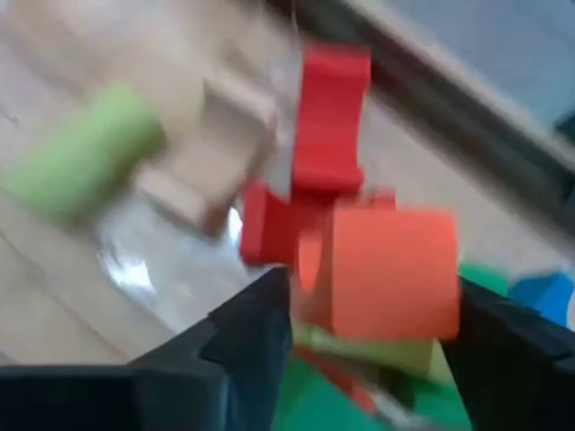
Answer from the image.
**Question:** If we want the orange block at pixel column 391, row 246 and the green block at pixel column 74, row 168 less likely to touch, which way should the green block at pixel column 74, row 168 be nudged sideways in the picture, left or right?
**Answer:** left

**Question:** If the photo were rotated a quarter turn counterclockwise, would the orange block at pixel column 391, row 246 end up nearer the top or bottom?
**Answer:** top

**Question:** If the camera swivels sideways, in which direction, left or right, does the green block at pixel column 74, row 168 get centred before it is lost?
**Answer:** left

